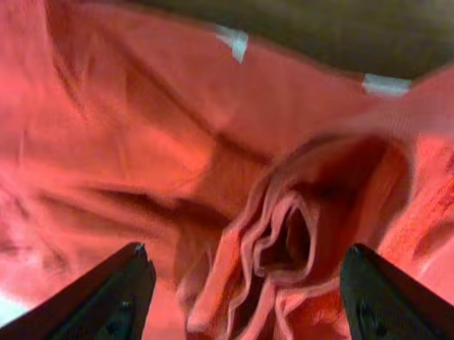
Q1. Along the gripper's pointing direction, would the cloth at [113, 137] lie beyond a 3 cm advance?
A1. yes

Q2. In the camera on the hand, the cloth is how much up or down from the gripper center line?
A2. up 3.0 cm

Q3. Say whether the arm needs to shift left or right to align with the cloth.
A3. left

